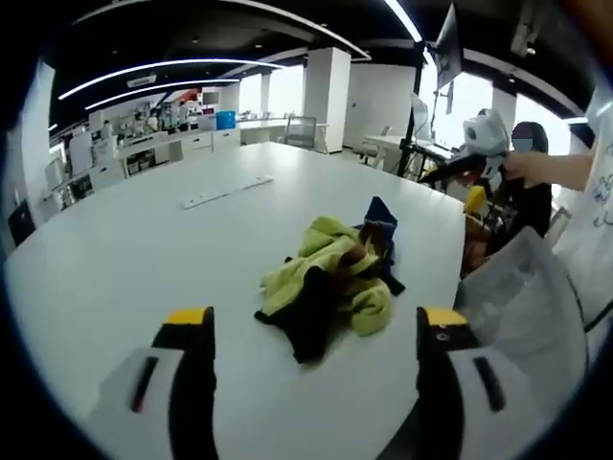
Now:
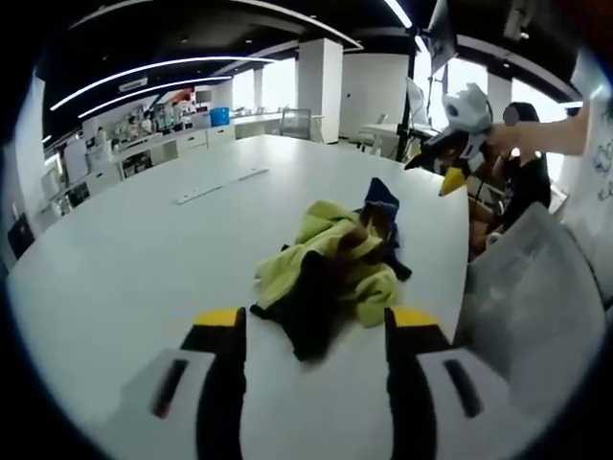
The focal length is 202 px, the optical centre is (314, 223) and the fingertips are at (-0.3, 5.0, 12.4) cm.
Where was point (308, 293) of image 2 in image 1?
[310, 303]
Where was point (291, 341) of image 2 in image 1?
[292, 346]
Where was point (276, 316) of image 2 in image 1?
[280, 323]
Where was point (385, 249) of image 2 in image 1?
[381, 266]
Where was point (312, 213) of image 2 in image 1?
[315, 228]
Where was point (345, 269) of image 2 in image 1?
[343, 283]
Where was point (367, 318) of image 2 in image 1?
[361, 328]
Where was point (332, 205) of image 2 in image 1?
[334, 221]
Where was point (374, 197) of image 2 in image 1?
[373, 217]
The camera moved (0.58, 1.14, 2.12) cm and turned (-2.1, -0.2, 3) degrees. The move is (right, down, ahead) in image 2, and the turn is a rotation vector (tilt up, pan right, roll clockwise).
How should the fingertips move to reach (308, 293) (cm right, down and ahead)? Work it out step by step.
Match in image 1: (310, 303)
Lens distortion: small
With the camera's turn undone = (310, 303) rotated by (2.1, 0.2, -3) degrees = (315, 295)
Parallax in x = 315 - 308 = 7 px, too small to triangulate
Depth ≈ 18.2 cm
Right of the camera ≈ -0.6 cm
Down from the camera ≈ 6.5 cm
Offset = (right, down, depth) - fingertips = (-0.6, 6.5, 18.2) - (-0.3, 5.0, 12.4) = (-0.3, 1.5, 5.8) cm
Between the fingers? no
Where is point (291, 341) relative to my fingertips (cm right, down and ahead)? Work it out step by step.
Match in image 1: (292, 346)
Lens distortion: too large to triangulate
Depth ≈ 16.8 cm
Right of the camera ≈ -2.2 cm
Down from the camera ≈ 11.2 cm
Offset = (right, down, depth) - fingertips = (-2.2, 11.2, 16.8) - (-0.3, 5.0, 12.4) = (-1.9, 6.2, 4.4) cm
Between the fingers? no
